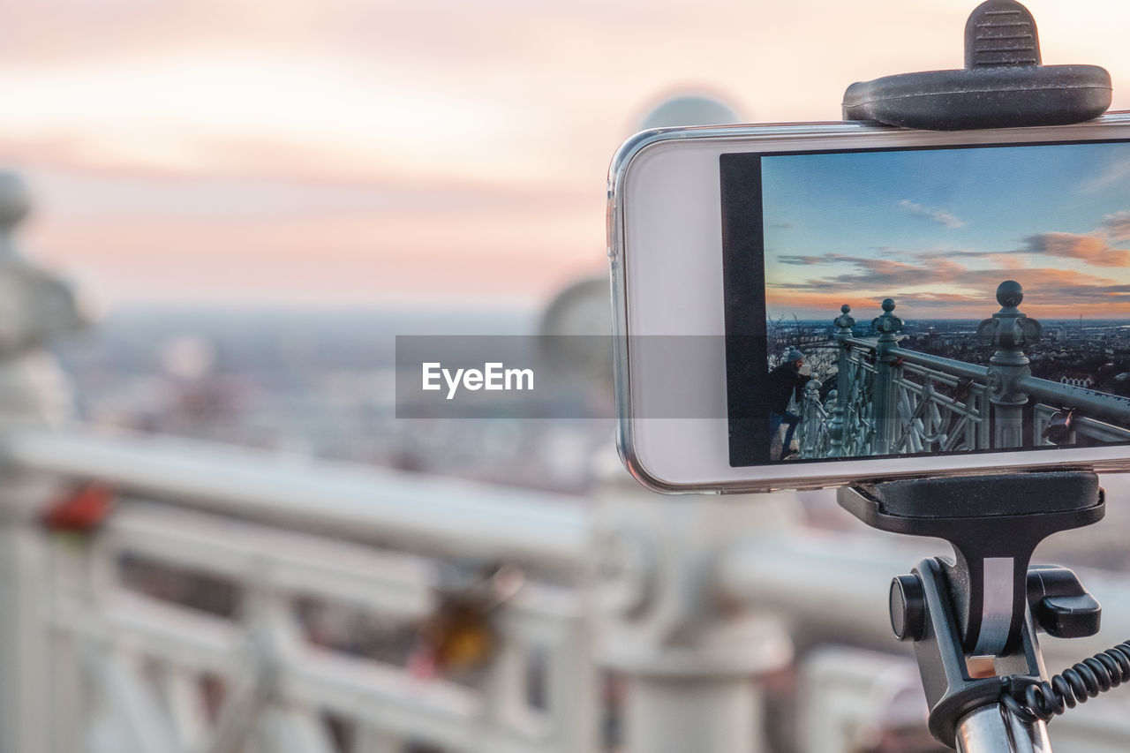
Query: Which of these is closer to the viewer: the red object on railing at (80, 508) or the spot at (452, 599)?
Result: the spot at (452, 599)
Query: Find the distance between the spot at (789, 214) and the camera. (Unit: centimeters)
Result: 42.2cm
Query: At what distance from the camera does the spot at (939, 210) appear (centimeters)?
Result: 41.4cm
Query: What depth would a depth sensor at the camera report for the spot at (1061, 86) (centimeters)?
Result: 40.6cm
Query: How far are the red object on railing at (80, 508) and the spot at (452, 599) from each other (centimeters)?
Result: 47.4cm
